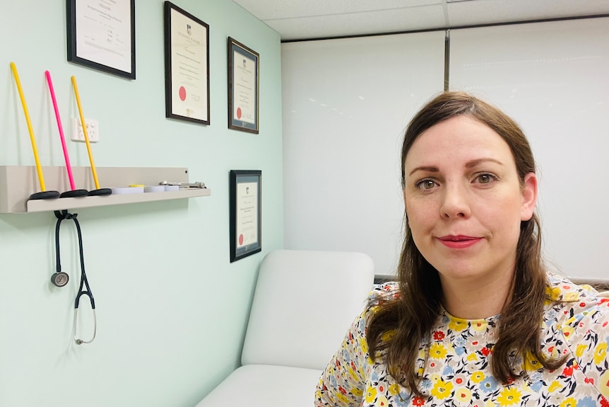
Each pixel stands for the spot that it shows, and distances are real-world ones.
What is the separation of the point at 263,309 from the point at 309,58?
1562 mm

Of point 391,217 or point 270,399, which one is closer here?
point 270,399

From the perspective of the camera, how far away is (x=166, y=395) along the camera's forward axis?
1.88 meters

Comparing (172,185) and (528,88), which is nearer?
(172,185)

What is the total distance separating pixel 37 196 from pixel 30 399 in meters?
0.57

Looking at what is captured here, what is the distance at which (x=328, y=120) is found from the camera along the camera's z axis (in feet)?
9.65

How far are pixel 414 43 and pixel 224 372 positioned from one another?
6.93ft

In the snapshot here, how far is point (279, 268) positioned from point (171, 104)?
1141mm

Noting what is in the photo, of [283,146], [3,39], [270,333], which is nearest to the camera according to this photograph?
[3,39]

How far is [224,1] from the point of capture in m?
2.25

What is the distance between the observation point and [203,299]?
2.12 meters

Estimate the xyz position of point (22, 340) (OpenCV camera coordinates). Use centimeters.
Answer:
(-77, 37, 127)

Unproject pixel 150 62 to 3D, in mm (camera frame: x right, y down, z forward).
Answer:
(-576, -527, 1757)

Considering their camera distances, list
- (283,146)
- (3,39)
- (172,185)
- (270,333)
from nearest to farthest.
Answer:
(3,39) → (172,185) → (270,333) → (283,146)

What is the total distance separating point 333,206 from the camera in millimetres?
2959

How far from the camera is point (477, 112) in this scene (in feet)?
3.24

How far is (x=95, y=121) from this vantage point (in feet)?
4.87

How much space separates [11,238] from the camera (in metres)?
1.25

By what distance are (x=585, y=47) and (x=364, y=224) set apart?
1547 millimetres

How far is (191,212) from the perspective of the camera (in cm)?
203

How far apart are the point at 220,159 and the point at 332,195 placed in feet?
3.05

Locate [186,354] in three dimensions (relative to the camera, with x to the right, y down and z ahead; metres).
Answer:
(-0.50, 0.65, 2.00)

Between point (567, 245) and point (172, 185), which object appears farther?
point (567, 245)
